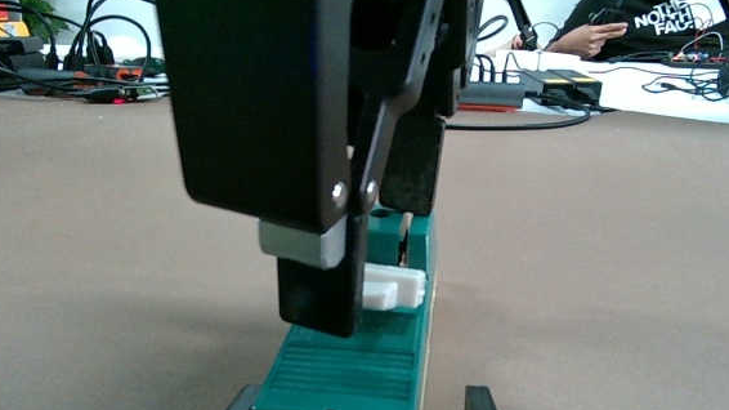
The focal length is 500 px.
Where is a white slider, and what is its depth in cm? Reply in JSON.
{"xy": [390, 285], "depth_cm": 14.9}
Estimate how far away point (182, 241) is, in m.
0.279
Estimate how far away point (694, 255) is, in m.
0.271
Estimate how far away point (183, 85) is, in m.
0.094
